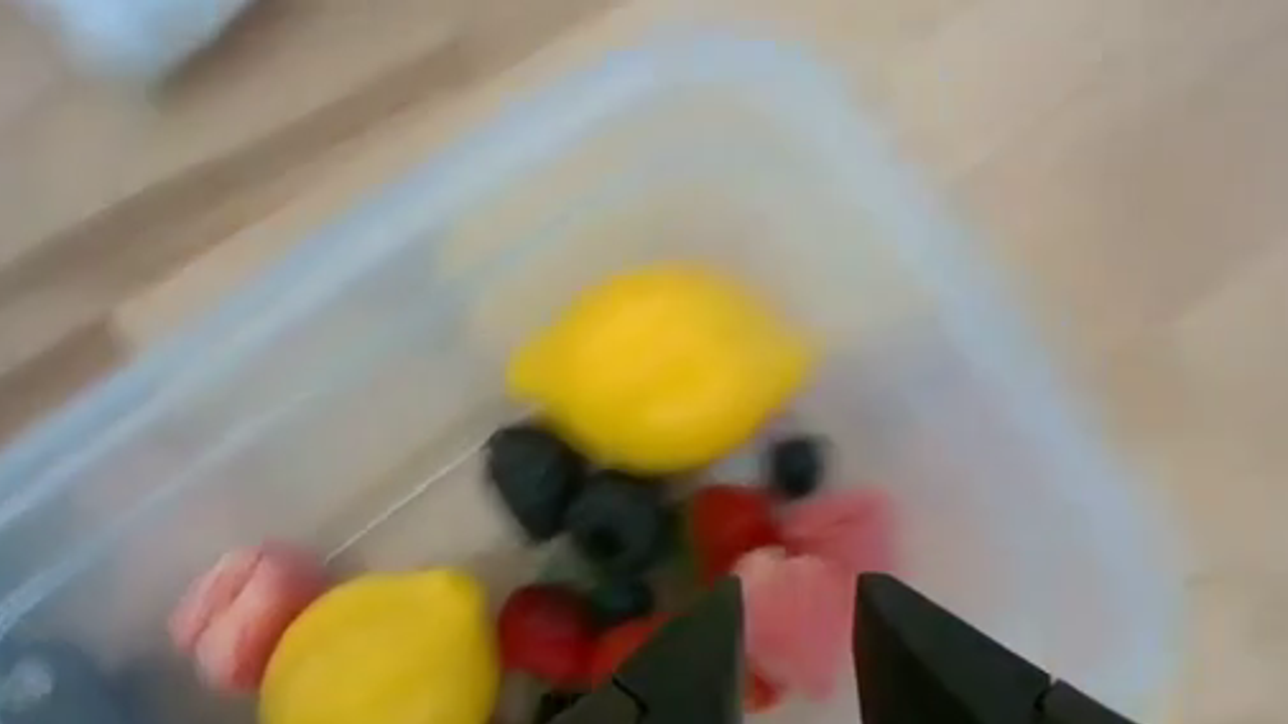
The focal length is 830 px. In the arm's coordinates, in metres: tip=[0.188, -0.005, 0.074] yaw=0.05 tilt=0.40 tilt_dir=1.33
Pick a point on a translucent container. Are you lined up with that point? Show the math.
Translucent container: pixel (294, 429)
Going straight down, the gripper lands at: (713, 568)
Offset right in the picture: about -0.096 m
Offset up in the picture: about 0.032 m
Picture right, in the arm's axes = (cos(yaw), sin(yaw)) = (cos(0.05), sin(0.05)) = (0.999, 0.050)
Picture up, in the arm's axes = (-sin(yaw), cos(yaw)) = (-0.050, 0.999)
Move = offset right * picture right + offset up * picture up = -0.096 * (0.999, 0.050) + 0.032 * (-0.050, 0.999) = (-0.098, 0.027) m
New position = tip + move = (0.188, -0.005) + (-0.098, 0.027) = (0.090, 0.022) m
Distance to move = sqrt((-0.098)^2 + 0.027^2) = 0.102 m
Lined up (within 0.02 m)? 0.102 >= 0.02, so no
